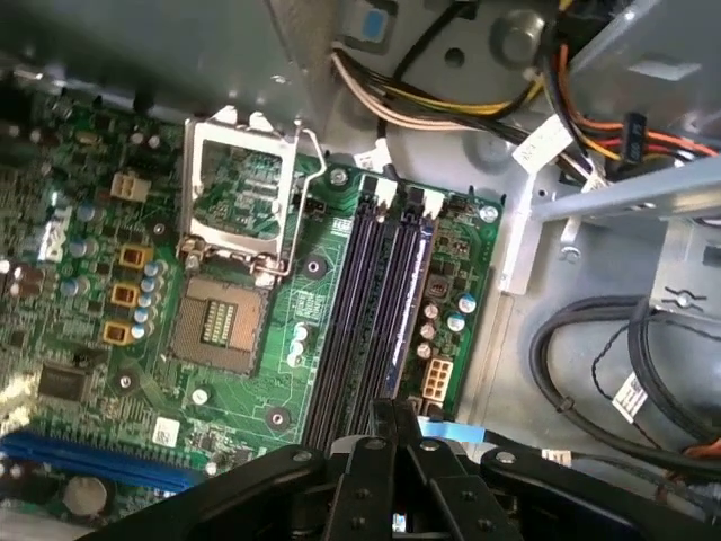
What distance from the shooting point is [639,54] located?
0.145 meters

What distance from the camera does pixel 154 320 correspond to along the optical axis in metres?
0.212

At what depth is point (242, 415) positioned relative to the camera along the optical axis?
214 millimetres

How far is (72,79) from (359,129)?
13.5 centimetres

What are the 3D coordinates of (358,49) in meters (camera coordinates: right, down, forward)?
(-0.001, -0.110, 0.214)

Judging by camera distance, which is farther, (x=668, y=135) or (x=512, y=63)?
(x=512, y=63)

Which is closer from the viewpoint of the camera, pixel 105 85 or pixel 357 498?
pixel 357 498

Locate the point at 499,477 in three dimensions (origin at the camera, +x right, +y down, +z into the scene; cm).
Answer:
(3.2, 4.6, 10.1)

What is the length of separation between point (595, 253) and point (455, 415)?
10.9 cm

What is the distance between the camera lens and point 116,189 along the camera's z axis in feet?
0.650

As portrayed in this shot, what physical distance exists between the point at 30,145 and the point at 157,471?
0.164 m

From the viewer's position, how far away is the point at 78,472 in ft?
0.693

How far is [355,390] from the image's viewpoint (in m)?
0.209

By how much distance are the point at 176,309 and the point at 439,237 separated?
12.9 cm

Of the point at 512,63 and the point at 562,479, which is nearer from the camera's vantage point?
the point at 562,479

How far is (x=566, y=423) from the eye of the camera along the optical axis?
0.229 metres

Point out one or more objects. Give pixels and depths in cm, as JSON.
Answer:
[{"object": "white connector", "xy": [433, 380], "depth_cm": 20.4}, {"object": "ram", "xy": [411, 292], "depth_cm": 19.9}, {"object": "CPU socket", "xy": [231, 320], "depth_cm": 21.1}]

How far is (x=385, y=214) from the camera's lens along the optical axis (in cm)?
20.2
